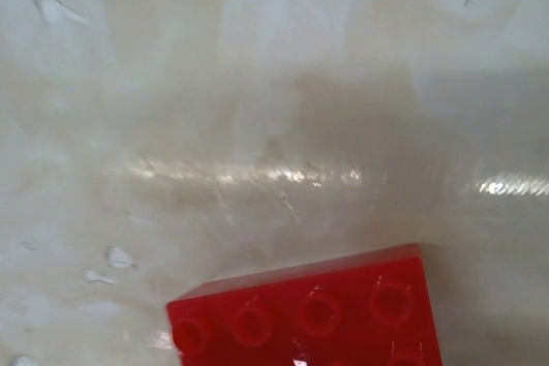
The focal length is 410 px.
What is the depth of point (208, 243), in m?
0.12
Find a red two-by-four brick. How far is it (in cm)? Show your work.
Position in the image: (310, 333)
Endpoints: (182, 365), (432, 316)
Size in the image = sqrt((432 - 182)**2 + (365 - 316)**2) = 255 px
Physical size ~ 6.1 cm
Depth = focal length * physical size / size in the image = 410 * 6.1 / 255 = 9.8 cm
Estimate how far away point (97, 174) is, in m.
0.12
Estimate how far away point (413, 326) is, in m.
0.09
